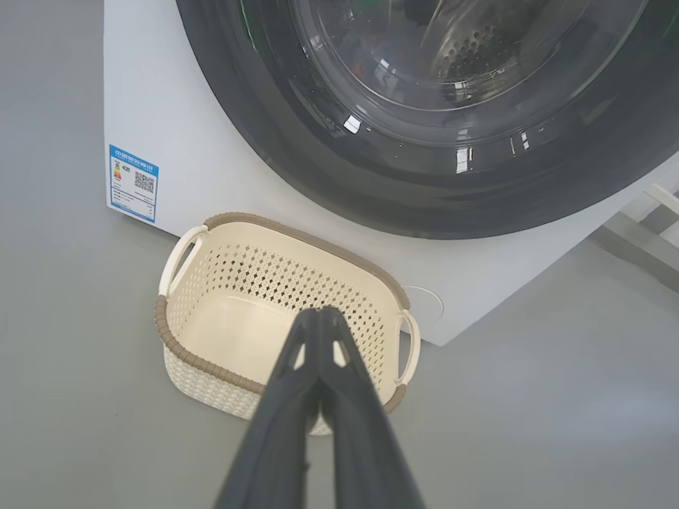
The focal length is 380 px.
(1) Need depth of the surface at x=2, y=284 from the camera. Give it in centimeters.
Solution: Approximately 41.3 cm.
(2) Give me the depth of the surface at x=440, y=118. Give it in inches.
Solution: Roughly 14.7 in from the viewpoint.
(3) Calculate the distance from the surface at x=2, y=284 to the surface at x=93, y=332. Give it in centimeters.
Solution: Just about 12.0 cm.
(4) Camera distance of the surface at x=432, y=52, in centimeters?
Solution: 33.9 cm from the camera.
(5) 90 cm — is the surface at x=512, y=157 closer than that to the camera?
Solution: Yep
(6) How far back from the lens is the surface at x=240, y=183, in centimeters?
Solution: Close to 45.5 cm.
